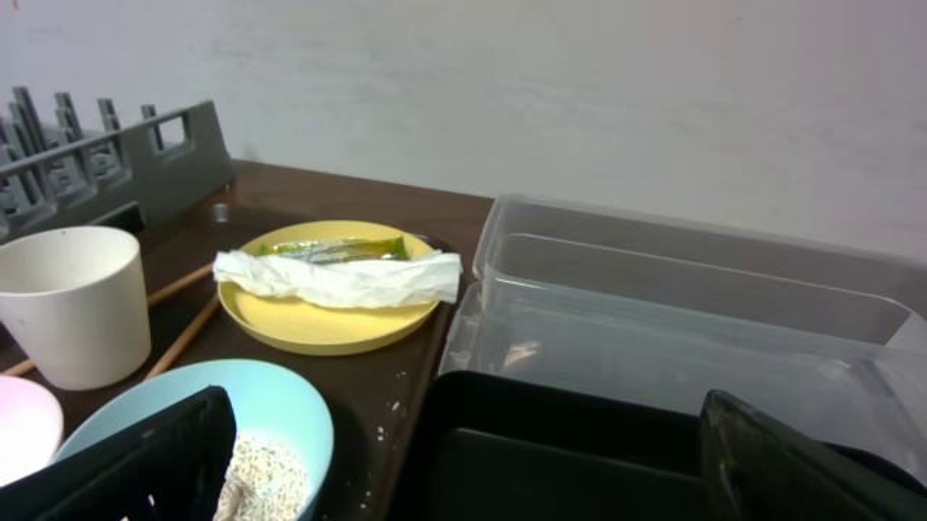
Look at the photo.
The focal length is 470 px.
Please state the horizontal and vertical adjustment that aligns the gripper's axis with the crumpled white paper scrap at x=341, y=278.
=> left 9.7 cm and down 10.1 cm
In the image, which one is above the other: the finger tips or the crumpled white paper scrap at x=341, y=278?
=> the crumpled white paper scrap at x=341, y=278
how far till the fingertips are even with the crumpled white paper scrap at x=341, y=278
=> about 26.5 cm
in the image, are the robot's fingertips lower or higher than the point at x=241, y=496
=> higher
